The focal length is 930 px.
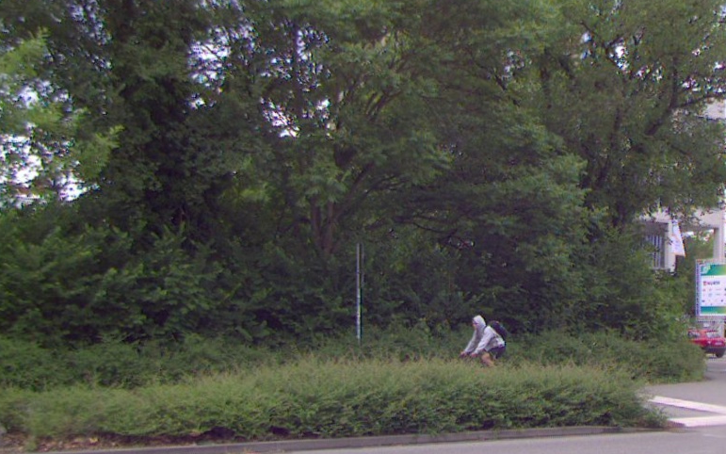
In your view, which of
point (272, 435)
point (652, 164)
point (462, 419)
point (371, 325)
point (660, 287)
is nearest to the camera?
point (272, 435)

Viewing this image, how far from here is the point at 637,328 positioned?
2429 cm

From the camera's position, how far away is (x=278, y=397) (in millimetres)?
12595

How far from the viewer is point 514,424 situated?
44.0 feet

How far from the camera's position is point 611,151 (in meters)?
29.2

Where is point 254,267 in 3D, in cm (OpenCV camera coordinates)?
(-231, 88, 2079)

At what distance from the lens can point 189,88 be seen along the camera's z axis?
22.7 m

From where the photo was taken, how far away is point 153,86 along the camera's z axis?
66.0ft

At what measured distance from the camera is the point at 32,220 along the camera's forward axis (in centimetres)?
1947

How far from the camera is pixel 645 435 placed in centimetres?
1265

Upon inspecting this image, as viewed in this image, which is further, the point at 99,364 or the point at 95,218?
the point at 95,218

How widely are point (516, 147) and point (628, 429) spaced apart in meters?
13.0

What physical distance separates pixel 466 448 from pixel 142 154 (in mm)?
12397

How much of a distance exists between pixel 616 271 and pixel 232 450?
1562 cm

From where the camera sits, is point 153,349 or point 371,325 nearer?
point 153,349

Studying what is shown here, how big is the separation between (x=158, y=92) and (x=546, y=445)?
40.2ft

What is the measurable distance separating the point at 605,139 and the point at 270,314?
14.7 m

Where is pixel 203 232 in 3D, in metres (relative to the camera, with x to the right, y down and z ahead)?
(-3.55, 0.15, 21.95)

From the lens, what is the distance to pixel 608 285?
24.2 metres

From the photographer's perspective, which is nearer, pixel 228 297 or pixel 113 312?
pixel 113 312

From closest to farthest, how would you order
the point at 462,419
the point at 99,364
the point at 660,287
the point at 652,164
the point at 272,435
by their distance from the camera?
the point at 272,435 < the point at 462,419 < the point at 99,364 < the point at 660,287 < the point at 652,164

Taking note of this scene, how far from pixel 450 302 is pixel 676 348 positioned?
7.47 m

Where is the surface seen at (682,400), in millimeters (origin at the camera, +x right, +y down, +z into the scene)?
(6169, 3227, 17166)
